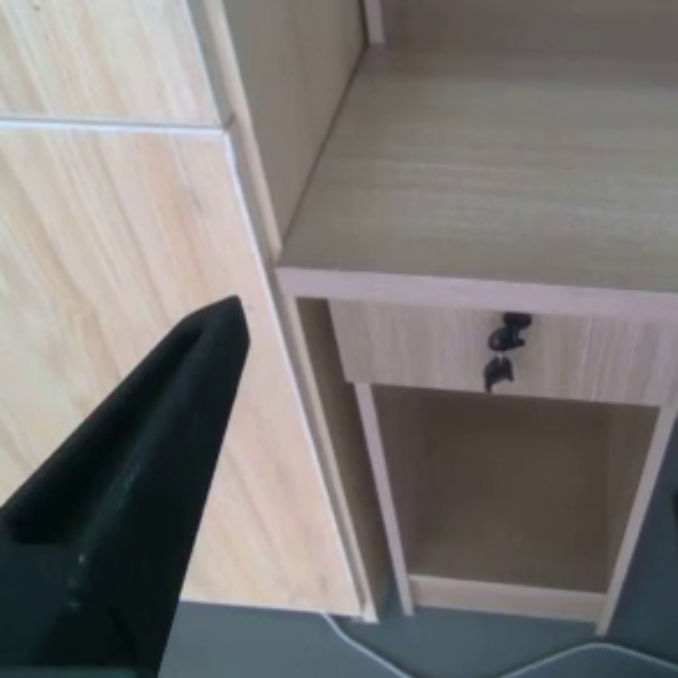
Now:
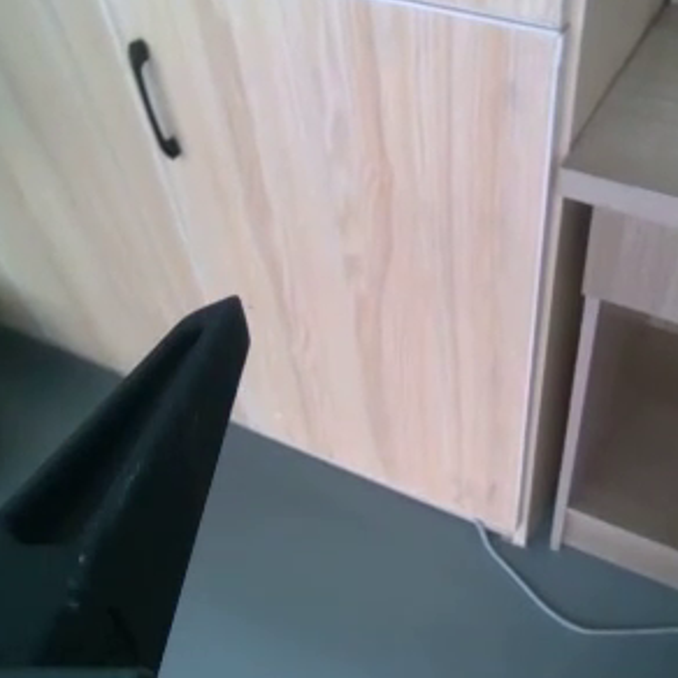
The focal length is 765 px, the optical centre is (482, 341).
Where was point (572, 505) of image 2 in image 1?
[412, 571]
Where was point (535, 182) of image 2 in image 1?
[253, 285]
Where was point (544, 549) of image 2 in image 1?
[399, 617]
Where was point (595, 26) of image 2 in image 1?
[270, 108]
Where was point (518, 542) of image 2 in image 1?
[370, 619]
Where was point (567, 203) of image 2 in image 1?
[299, 300]
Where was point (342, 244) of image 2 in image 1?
[64, 387]
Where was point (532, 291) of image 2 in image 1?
[292, 393]
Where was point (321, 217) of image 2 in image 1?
[27, 364]
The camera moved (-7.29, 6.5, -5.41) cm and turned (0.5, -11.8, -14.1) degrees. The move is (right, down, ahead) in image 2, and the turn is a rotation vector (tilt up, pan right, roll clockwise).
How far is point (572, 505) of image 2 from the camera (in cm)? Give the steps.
In image 1: (412, 571)
Lens distortion: small
Without the rotation = (412, 571) rotated by (-0.5, 11.8, 14.1) degrees = (514, 572)
Shift in y = 572 − 505 = 67 px
Pixels from centre = 572 − 341 = 231 px
Depth = (focal length × move down − pixels from centre × move ahead) ÷ shift = (765 × 6.5 − 231 × (-5.41)) ÷ 67 = (4972.5 − (-1249.71)) ÷ 67 = 6222.21 ÷ 67 = 92.9 cm
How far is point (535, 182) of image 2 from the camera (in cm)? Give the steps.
In image 1: (253, 285)
Lens distortion: small
Without the rotation = (253, 285) rotated by (-0.5, 11.8, 14.1) degrees = (434, 260)
Shift in x = 434 − 535 = -101 px
Pixels from centre = 434 − 482 = -48 px
Depth = (focal length × move right − pixels from centre × move ahead) ÷ shift = (765 × (-7.29) − (-48) × (-5.41)) ÷ (-101) = (-5576.85 − 259.68) ÷ (-101) = -5836.53 ÷ (-101) = 57.8 cm
